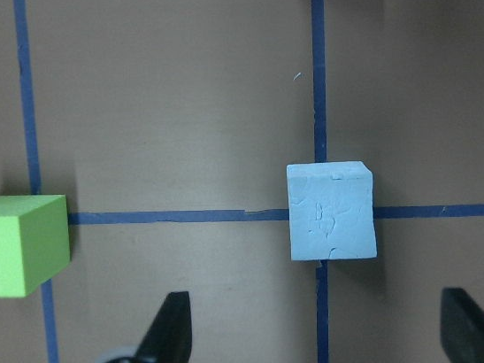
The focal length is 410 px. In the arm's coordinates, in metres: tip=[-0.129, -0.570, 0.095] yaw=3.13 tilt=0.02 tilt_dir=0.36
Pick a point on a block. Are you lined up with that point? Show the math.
Block: pixel (330, 194)
Where the gripper would land: (303, 218)
Gap right in the image: about 0.018 m
Gap up in the image: about 0.015 m
Image right, in the arm's axes = (cos(yaw), sin(yaw)) = (cos(3.13), sin(3.13)) = (-1.000, 0.012)
Image up, in the arm's axes = (-sin(yaw), cos(yaw)) = (-0.012, -1.000)
Move = gap right * image right + gap up * image up = 0.018 * (-1.000, 0.012) + 0.015 * (-0.012, -1.000) = (-0.018, -0.015) m
Goal = tip + move = (-0.129, -0.570) + (-0.018, -0.015) = (-0.147, -0.585) m
Length of the move = sqrt((-0.018)^2 + (-0.015)^2) = 0.023 m
Lined up (within 0.02 m)? 0.023 >= 0.02, so no
